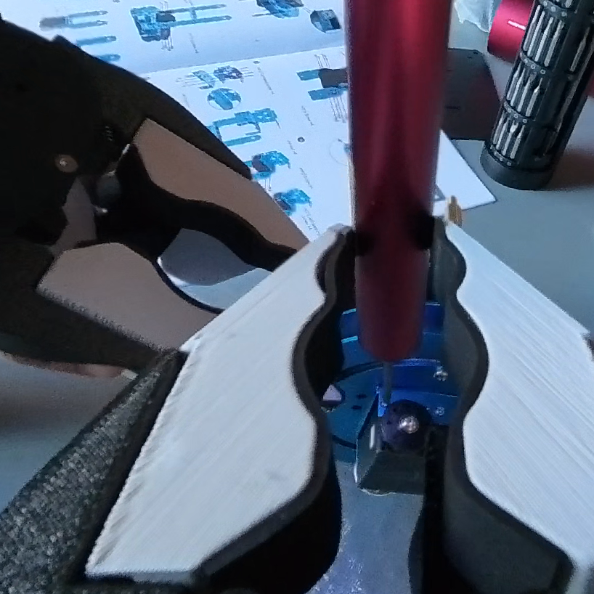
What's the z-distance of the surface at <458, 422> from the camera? 7.8 cm
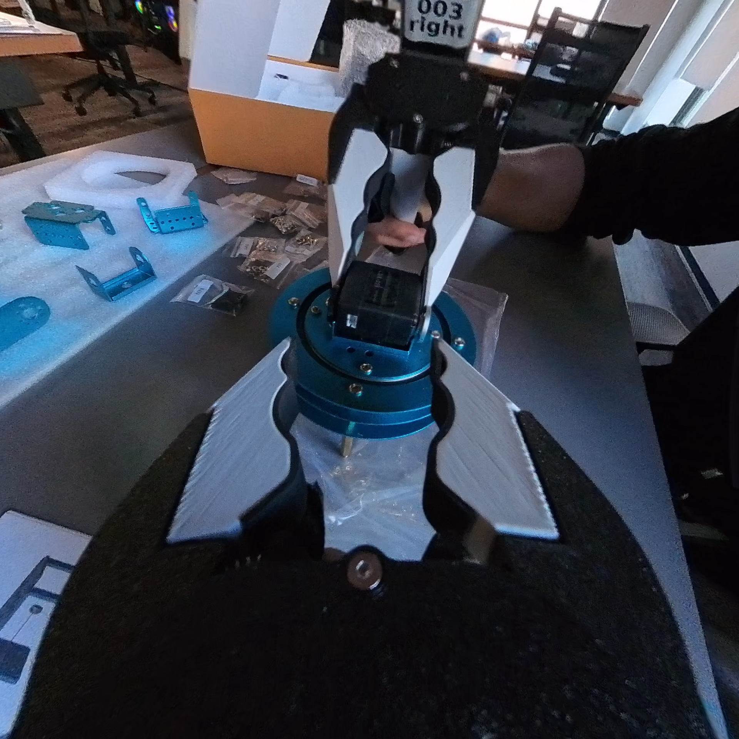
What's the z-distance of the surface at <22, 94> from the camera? 80.3 cm
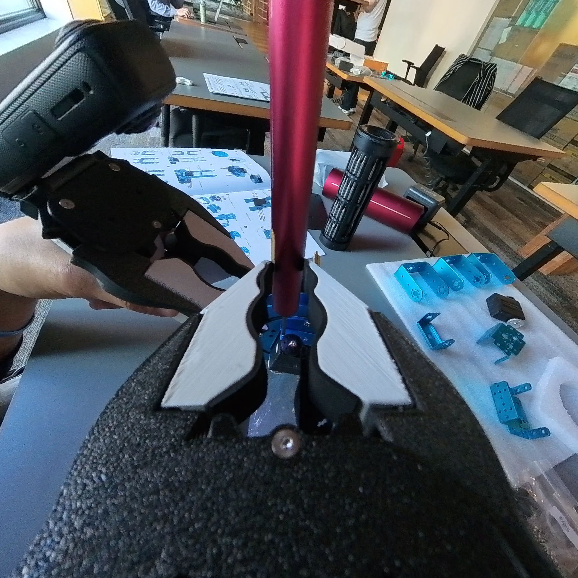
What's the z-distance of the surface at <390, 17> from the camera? 492.7 cm
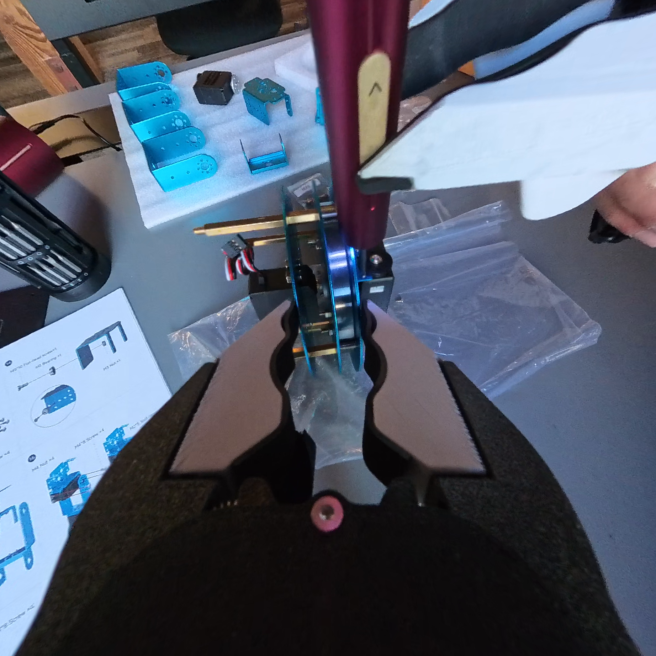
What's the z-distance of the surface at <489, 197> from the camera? 28.5 cm
